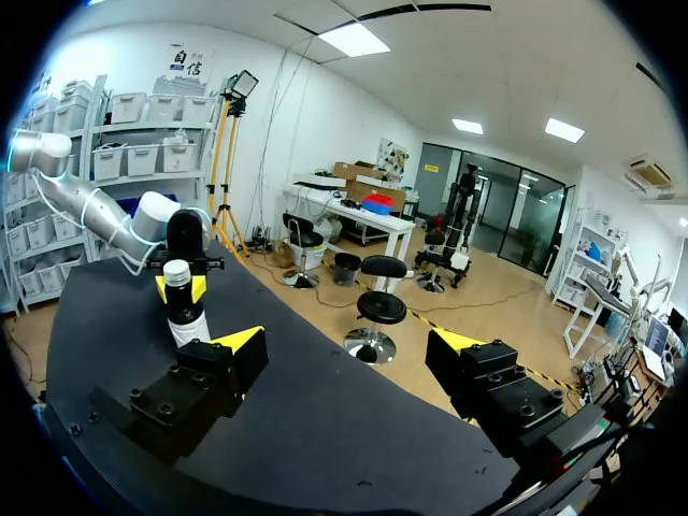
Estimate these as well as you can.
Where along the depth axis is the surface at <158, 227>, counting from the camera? approximately 0.37 meters
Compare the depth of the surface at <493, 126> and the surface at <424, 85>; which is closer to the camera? the surface at <424, 85>
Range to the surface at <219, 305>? approximately 0.47 meters
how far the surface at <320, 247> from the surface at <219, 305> approximately 1.76 meters
